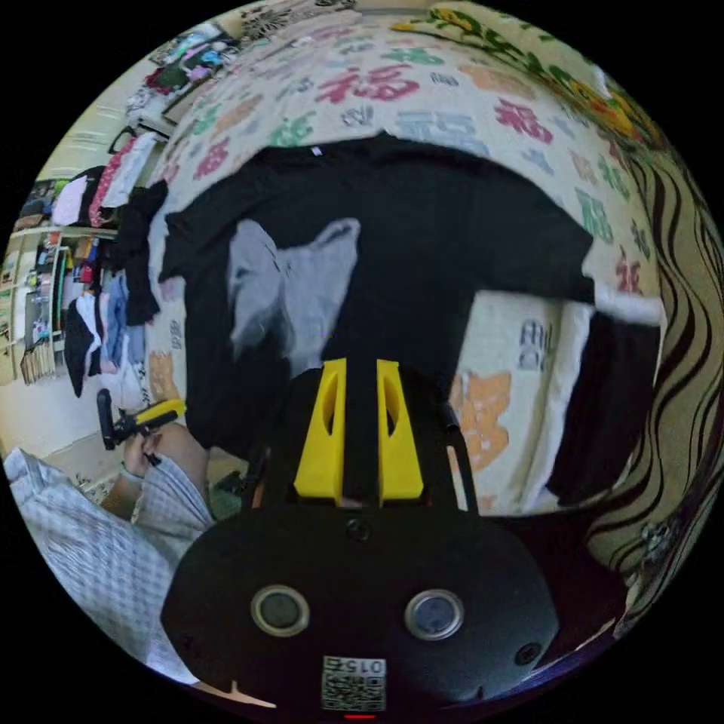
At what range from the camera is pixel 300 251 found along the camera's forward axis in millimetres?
266

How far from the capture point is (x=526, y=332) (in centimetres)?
22.5

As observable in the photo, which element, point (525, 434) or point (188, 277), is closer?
point (525, 434)

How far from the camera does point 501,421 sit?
0.828 ft

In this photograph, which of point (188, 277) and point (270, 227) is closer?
point (270, 227)

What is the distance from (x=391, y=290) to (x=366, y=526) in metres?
0.251

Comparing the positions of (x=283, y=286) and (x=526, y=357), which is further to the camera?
(x=283, y=286)

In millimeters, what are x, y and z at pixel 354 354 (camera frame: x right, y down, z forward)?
(-12, -18, 278)

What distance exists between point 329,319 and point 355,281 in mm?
60

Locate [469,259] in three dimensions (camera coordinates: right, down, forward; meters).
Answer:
(0.132, -0.134, 0.224)

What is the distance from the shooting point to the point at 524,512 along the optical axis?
0.891ft

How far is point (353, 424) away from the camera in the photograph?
29.7 cm

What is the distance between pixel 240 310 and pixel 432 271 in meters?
0.295

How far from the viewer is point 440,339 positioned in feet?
0.822

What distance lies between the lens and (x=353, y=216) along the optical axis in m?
0.242

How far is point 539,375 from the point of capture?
0.755 ft

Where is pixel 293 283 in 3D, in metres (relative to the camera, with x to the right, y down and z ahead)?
(-0.098, -0.119, 0.277)

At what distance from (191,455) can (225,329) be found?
0.357 meters

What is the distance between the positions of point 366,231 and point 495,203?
0.183 m

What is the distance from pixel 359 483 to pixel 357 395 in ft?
0.508

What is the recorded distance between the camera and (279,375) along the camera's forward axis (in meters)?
0.309
